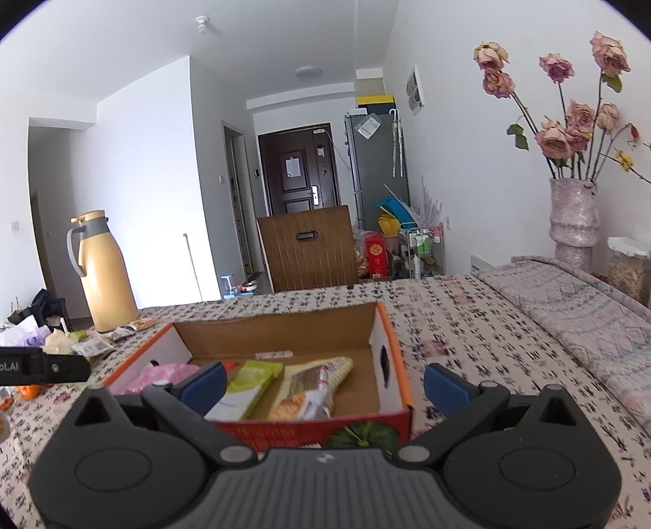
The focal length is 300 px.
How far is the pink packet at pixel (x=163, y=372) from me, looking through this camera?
0.30 meters
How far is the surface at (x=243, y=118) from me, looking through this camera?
3.80 meters
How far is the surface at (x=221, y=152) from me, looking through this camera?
3.06 meters
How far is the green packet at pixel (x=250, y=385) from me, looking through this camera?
0.34 meters
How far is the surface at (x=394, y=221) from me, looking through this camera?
2.58 meters
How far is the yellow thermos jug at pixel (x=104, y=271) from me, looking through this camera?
0.60 meters
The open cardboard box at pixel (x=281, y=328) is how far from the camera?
0.43 meters
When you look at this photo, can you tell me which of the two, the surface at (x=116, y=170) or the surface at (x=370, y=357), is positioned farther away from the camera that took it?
the surface at (x=116, y=170)
